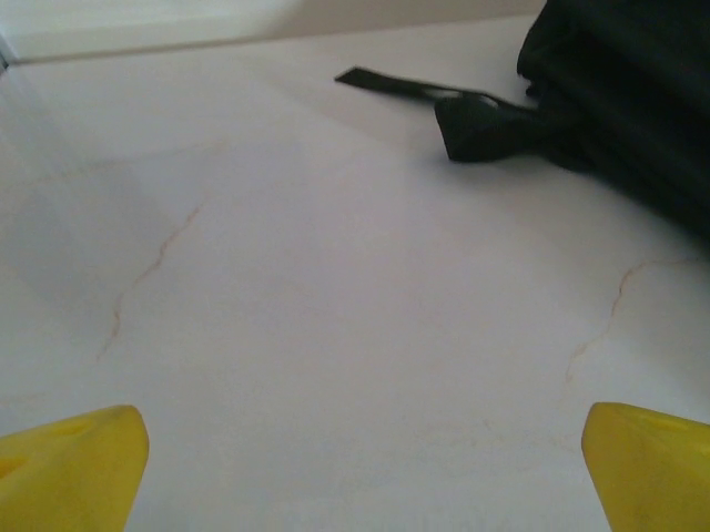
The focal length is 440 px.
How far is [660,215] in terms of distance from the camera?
20.7 cm

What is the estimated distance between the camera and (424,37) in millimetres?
373

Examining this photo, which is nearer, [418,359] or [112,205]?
[418,359]

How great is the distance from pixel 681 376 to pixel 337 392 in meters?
0.122

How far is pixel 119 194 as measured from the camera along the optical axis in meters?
0.247

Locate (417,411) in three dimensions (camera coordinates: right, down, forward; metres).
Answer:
(0.021, 0.051, 0.150)

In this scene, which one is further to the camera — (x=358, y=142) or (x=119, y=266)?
(x=358, y=142)

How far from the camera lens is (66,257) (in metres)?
0.215

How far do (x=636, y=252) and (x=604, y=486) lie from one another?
0.138 meters

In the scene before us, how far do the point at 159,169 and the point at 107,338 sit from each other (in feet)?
0.398

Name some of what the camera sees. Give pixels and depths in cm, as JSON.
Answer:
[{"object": "strap", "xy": [422, 88], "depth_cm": 29.9}]

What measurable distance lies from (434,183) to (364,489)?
0.156 metres

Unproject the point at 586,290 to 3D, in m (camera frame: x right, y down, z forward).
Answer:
(0.096, 0.011, 0.180)

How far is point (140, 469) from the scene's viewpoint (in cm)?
9.4

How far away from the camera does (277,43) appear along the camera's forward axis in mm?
381

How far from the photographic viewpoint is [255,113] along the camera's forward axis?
29.9cm

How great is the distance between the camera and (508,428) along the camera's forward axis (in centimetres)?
14.4

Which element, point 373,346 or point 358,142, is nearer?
point 373,346
